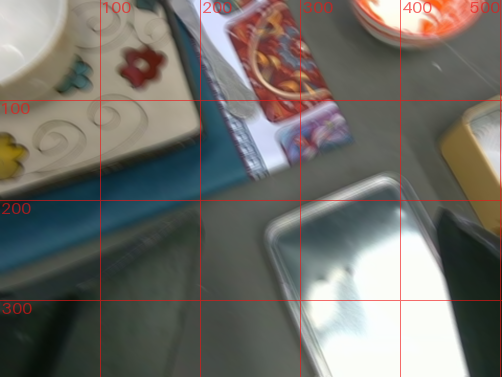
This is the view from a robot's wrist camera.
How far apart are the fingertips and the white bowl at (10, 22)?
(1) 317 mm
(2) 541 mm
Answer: 1
